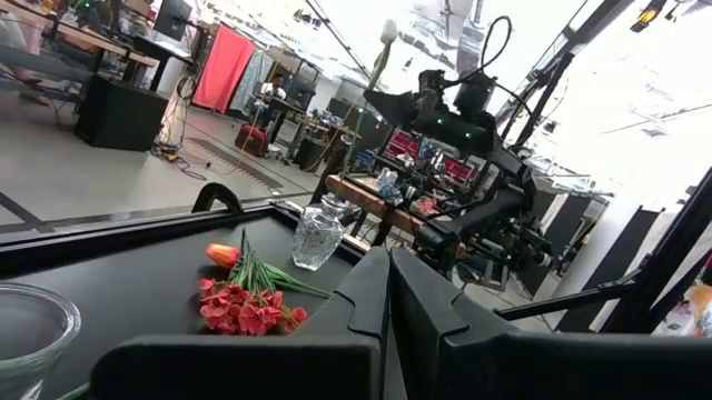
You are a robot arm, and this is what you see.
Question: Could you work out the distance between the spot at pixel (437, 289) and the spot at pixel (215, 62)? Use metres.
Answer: approximately 5.578 metres

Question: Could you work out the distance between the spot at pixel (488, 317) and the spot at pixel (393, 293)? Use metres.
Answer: approximately 0.029 metres

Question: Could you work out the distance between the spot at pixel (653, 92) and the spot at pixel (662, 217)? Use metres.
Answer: approximately 1.506 metres

